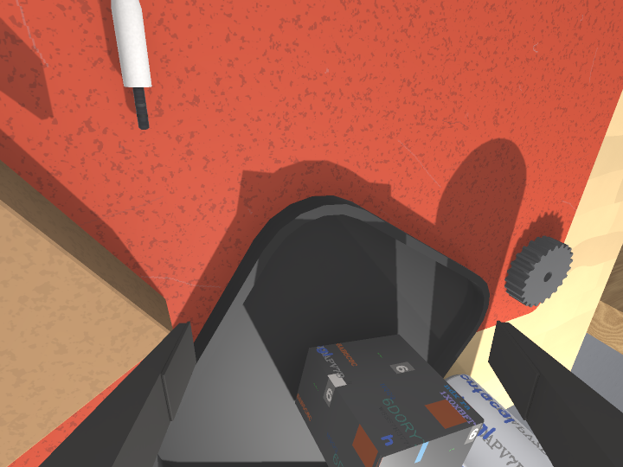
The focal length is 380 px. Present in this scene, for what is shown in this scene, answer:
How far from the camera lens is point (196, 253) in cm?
16.6

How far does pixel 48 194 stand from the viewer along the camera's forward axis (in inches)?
5.21

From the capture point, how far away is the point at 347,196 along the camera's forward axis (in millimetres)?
190

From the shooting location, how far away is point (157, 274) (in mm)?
162

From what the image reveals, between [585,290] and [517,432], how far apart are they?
0.170 meters

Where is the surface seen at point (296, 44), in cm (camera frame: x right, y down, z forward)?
(-0.6, -7.3, 14.8)

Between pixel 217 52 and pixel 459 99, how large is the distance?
12.4 centimetres

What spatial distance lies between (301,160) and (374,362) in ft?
0.402

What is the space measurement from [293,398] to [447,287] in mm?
122

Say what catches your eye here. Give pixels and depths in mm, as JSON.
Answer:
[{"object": "tray", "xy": [304, 311], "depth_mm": 205}, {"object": "plug", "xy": [132, 53], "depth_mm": 119}, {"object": "gear", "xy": [538, 271], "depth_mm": 273}, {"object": "box", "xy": [383, 407], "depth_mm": 187}]

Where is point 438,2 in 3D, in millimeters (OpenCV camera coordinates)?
(56, -101, 167)

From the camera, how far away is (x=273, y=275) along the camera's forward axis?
0.186 meters

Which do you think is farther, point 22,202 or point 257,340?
point 257,340

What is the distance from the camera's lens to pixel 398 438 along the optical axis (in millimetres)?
171

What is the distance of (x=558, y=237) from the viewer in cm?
29.5

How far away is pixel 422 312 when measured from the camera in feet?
0.829

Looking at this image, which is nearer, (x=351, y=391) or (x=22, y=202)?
(x=22, y=202)

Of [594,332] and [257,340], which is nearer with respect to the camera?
[257,340]
